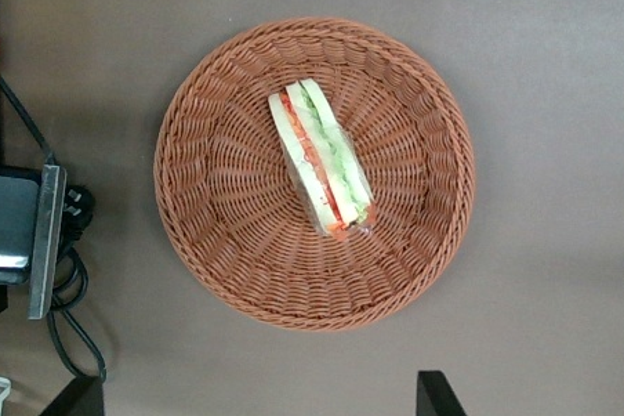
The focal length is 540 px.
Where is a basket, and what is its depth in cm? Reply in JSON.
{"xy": [239, 228], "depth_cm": 55.0}
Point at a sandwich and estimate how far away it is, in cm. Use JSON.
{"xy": [322, 158], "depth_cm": 44.4}
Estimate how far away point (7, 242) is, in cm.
49.4
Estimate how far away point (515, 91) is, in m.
0.520
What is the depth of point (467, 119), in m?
0.527
